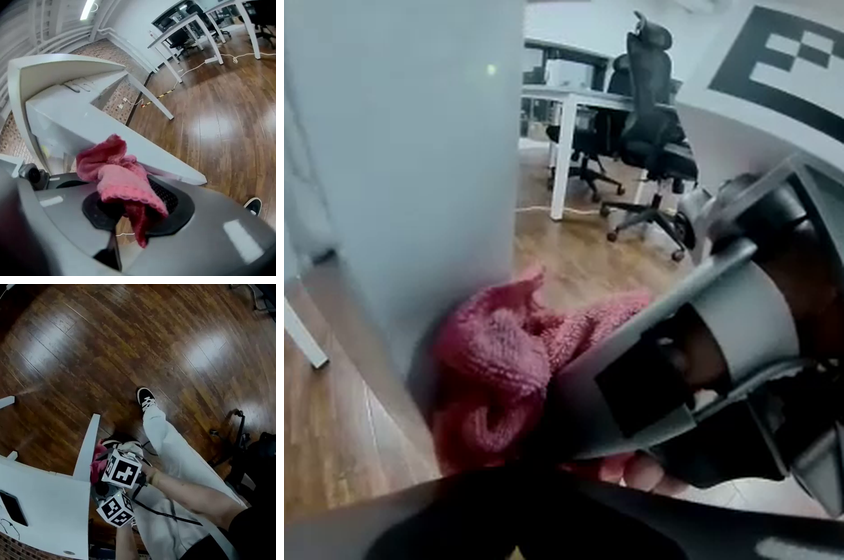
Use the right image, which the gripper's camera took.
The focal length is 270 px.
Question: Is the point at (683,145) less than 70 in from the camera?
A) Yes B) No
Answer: A

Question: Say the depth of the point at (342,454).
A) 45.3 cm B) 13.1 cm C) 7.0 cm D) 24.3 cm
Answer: A

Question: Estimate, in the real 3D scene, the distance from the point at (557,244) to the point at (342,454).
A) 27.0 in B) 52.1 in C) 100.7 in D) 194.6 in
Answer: B

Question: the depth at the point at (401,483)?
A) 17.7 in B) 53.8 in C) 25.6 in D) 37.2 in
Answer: A

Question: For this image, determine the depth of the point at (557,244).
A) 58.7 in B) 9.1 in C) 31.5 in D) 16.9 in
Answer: A

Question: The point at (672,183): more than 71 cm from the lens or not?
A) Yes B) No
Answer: A

